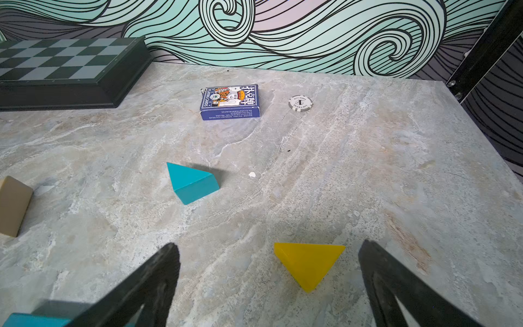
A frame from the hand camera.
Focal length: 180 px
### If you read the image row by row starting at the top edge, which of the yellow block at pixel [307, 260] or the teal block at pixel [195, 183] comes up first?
The teal block

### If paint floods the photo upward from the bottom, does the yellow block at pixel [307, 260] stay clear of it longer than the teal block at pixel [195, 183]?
No

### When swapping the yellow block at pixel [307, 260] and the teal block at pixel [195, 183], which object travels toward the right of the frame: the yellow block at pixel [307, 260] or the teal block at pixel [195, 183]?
The teal block

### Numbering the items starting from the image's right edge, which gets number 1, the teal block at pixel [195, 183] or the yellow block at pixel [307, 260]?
The yellow block

